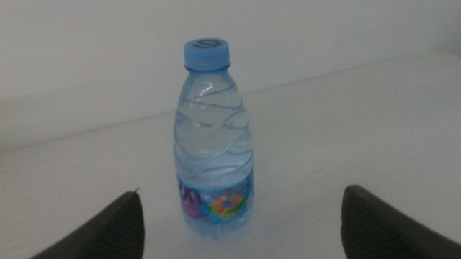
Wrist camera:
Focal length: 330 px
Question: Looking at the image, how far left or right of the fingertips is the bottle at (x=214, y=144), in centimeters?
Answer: 1.6 left

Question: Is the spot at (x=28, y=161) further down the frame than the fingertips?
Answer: no

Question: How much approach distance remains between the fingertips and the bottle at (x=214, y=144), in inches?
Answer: 4.5

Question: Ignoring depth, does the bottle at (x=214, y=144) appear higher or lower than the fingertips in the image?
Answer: higher

